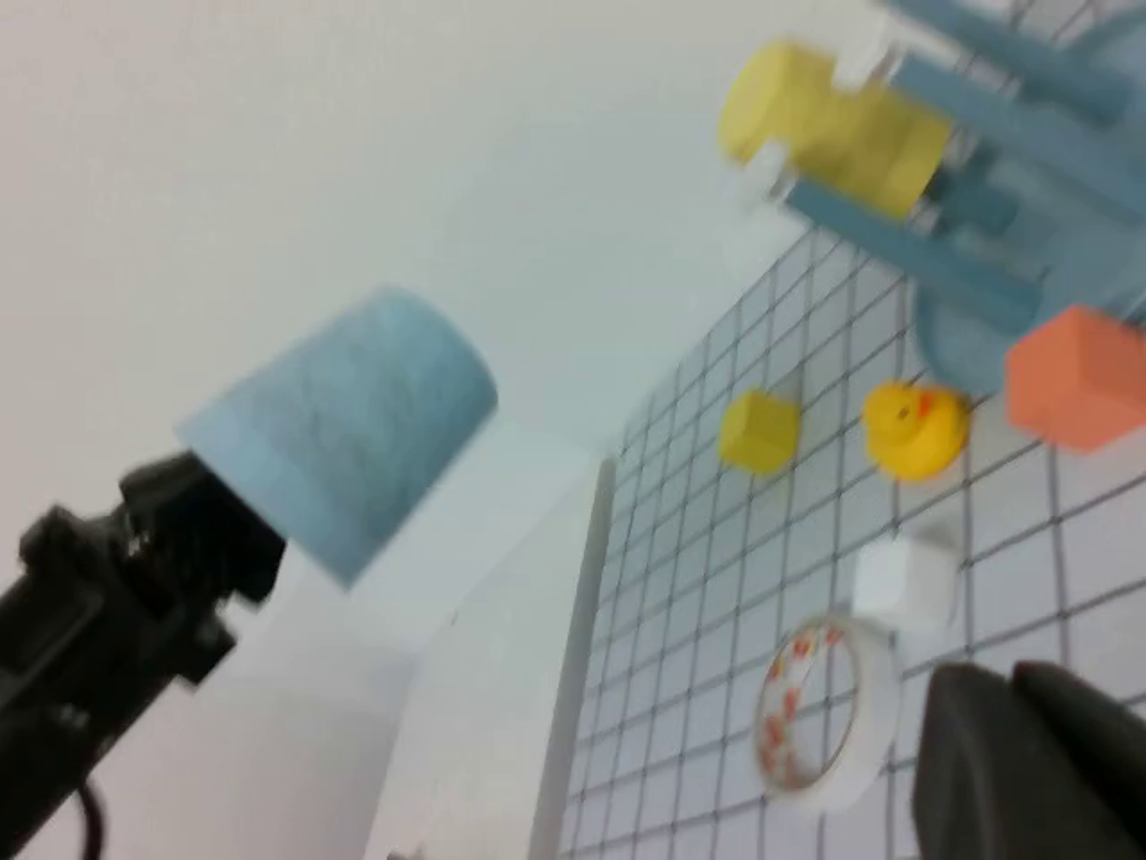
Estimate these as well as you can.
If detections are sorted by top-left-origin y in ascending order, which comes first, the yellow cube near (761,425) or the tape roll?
The yellow cube.

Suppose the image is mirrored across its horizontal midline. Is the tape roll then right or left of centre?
Right.

